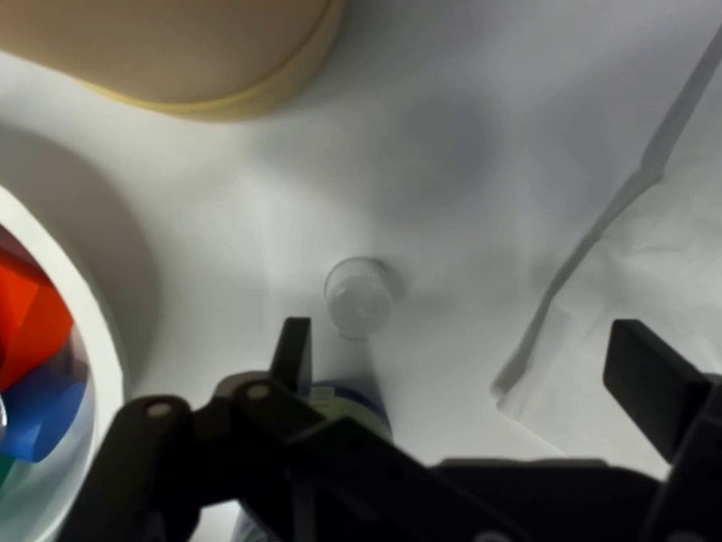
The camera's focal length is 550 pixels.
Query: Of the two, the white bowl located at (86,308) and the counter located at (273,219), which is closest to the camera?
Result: The white bowl
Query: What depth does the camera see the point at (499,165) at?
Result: ~20.2 centimeters
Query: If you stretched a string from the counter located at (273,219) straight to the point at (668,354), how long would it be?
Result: ~13.3 centimeters
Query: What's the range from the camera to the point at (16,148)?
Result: ~19.6 centimeters
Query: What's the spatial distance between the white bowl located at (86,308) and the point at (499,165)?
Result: ~14.4 centimeters
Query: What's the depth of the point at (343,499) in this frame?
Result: ~8.3 centimeters
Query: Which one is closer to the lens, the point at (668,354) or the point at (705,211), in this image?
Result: The point at (668,354)
